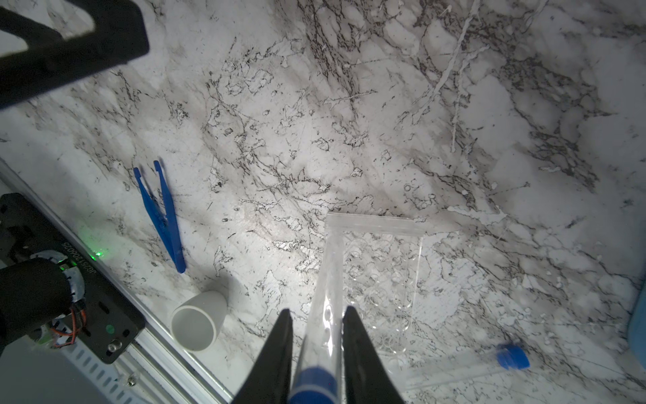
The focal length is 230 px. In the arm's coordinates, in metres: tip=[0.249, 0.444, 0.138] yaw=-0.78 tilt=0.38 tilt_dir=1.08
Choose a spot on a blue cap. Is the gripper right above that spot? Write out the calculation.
Blue cap: at (512, 357)
Spot straight below the gripper: (311, 323)
Error right in the picture ≈ 0.165 m
Error up in the picture ≈ -0.094 m
Picture right, in the arm's axes = (cos(yaw), sin(yaw)) = (cos(-0.78), sin(-0.78)) = (0.711, -0.703)
Picture up, in the arm's axes = (-sin(yaw), cos(yaw)) = (0.703, 0.711)
Move = error right × picture right + error up × picture up = 0.165 × (0.711, -0.703) + (-0.094) × (0.703, 0.711) = (0.051, -0.183) m
Goal = tip + move = (0.249, 0.444) + (0.051, -0.183) = (0.300, 0.261) m
Distance to move = √(0.051² + (-0.183)²) = 0.190 m
Lined up (within 0.02 m)? 0.190 ≥ 0.02, so no
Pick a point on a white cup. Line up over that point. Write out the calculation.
White cup: at (198, 317)
Spot straight below the gripper: (311, 323)
Error right in the picture ≈ -0.123 m
Error up in the picture ≈ -0.075 m, ignoring height (the point only appears above the landing spot because of the viewpoint)
Picture right, in the arm's axes = (cos(yaw), sin(yaw)) = (cos(-0.78), sin(-0.78)) = (0.711, -0.703)
Picture up, in the arm's axes = (-sin(yaw), cos(yaw)) = (0.703, 0.711)
Move = error right × picture right + error up × picture up = -0.123 × (0.711, -0.703) + (-0.075) × (0.703, 0.711) = (-0.140, 0.033) m
Goal = tip + move = (0.249, 0.444) + (-0.140, 0.033) = (0.109, 0.477) m
Distance to move = √((-0.140)² + 0.033²) = 0.144 m
Lined up already (within 0.02 m)? 0.144 ≥ 0.02, so no
